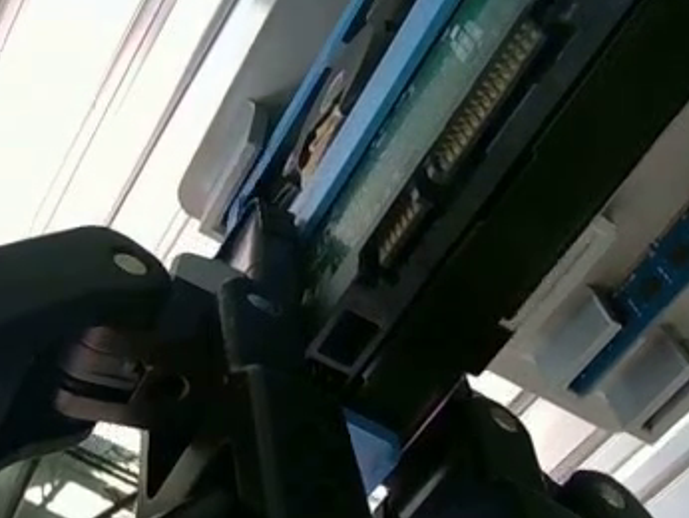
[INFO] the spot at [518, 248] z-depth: 107 mm.
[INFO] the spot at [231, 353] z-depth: 100 mm.
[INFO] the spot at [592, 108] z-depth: 101 mm.
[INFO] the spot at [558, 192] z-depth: 104 mm.
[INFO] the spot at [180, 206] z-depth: 288 mm.
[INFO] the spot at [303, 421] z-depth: 90 mm.
